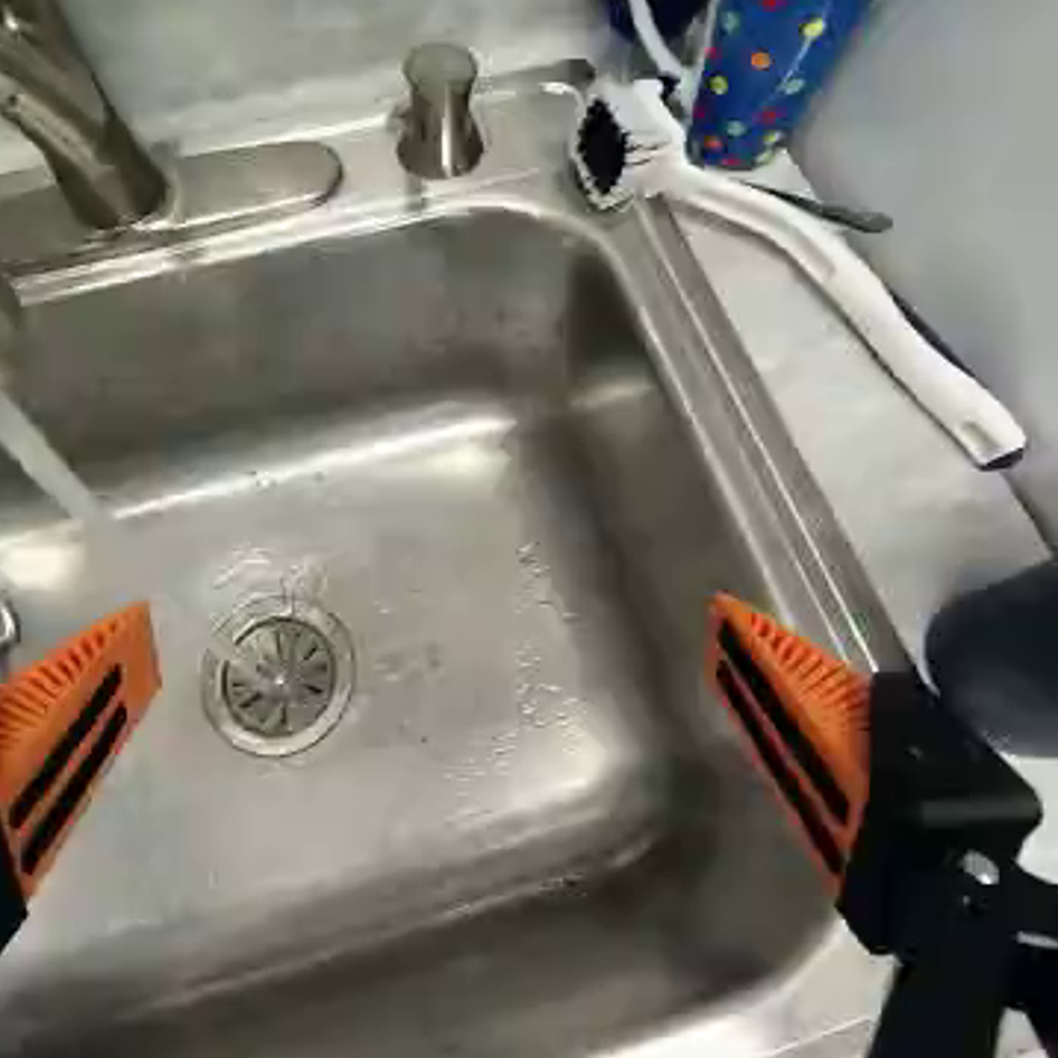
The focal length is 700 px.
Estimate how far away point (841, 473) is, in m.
0.347
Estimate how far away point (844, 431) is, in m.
0.357
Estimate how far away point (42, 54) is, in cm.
28.6
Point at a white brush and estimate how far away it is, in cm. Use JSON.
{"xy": [629, 142], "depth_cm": 37.3}
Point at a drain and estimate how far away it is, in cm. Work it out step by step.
Pixel: (275, 673)
Opposite edges: (278, 599), (278, 755)
Apparent span = 755 - 599 = 156 px
True span ≈ 11.1 cm
Distance from the camera = focal length · true span / apparent span = 700 · 11.1 / 156 = 49.8 cm
